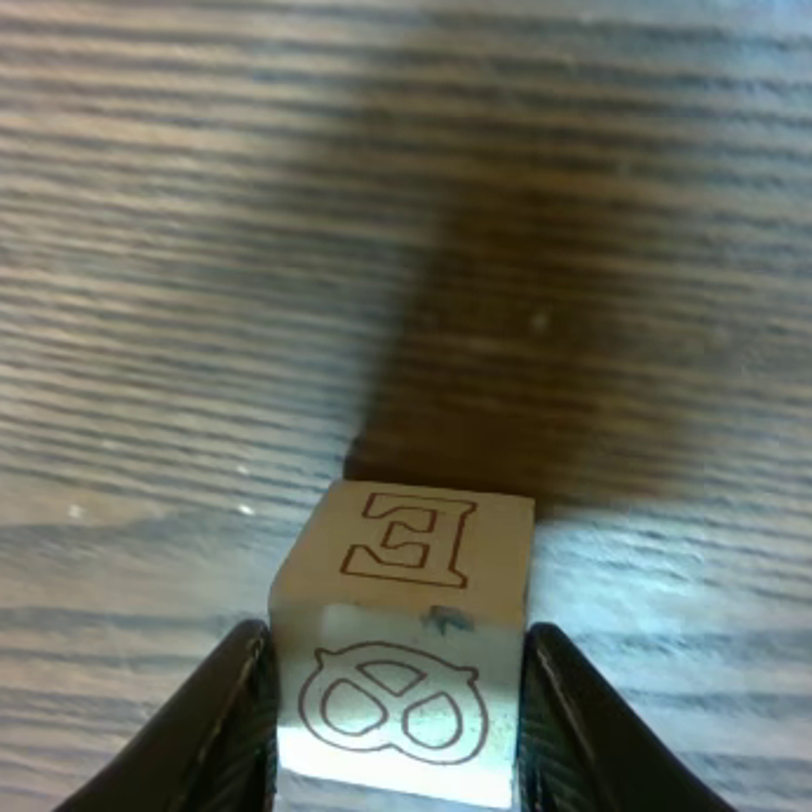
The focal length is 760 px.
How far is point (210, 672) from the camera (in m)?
0.077
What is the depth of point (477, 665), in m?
0.086
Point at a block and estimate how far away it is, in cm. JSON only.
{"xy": [400, 585], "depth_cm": 9.0}
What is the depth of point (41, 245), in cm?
11.7
